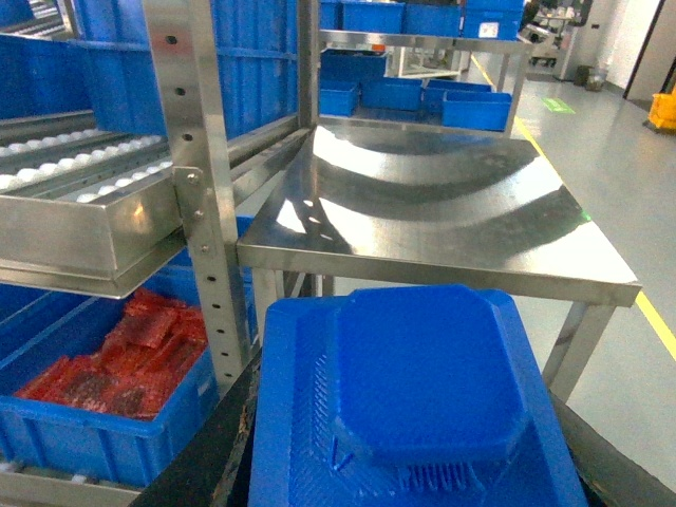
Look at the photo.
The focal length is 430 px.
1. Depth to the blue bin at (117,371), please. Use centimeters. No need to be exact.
approximately 86 centimeters
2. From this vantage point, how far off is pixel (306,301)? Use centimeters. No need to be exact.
approximately 8 centimeters
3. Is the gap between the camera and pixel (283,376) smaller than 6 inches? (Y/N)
Y
